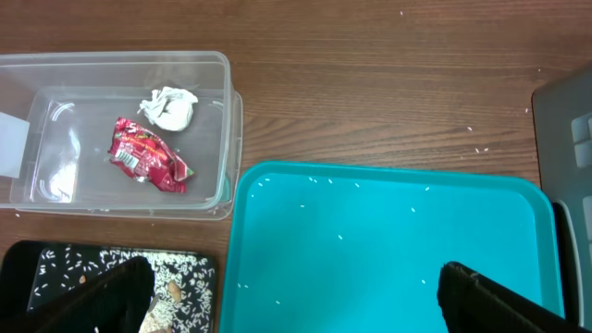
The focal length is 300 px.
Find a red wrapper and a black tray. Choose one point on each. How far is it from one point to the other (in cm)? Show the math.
Red wrapper: at (148, 155), depth ≈ 40.9 cm
Black tray: at (55, 268), depth ≈ 40.2 cm
Gap in the image plane ≈ 19.6 cm
Depth gap = 40.9 - 40.2 = 0.7 cm
Total distance = √(gap in the image plane² + depth gap²) = √(19.6² + 0.7²) = 19.6 cm
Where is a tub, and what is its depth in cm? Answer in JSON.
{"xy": [227, 111], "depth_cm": 33.6}
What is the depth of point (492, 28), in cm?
45.9
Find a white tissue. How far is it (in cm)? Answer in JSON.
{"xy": [171, 106], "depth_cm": 41.3}
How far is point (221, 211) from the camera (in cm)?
41.0
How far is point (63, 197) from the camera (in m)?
0.426
